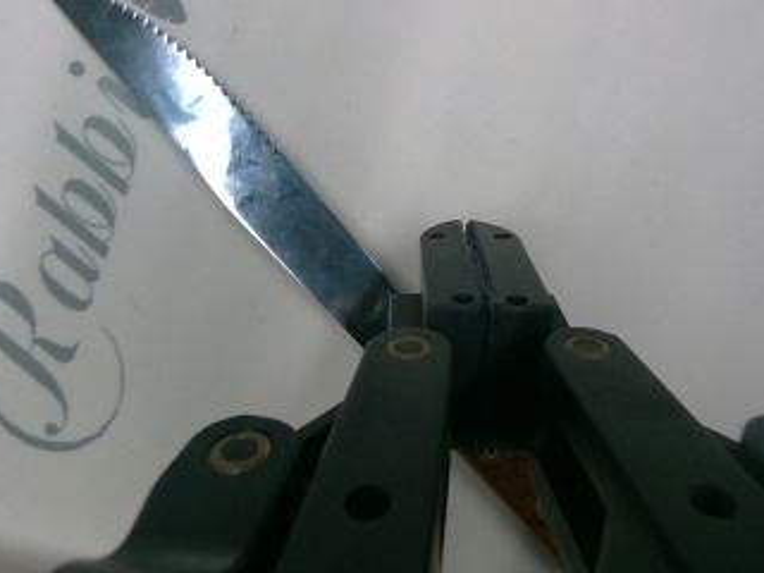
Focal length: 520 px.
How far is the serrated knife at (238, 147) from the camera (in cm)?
10.8
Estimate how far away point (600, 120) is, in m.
0.113
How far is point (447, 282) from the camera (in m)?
0.085
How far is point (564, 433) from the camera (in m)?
0.067
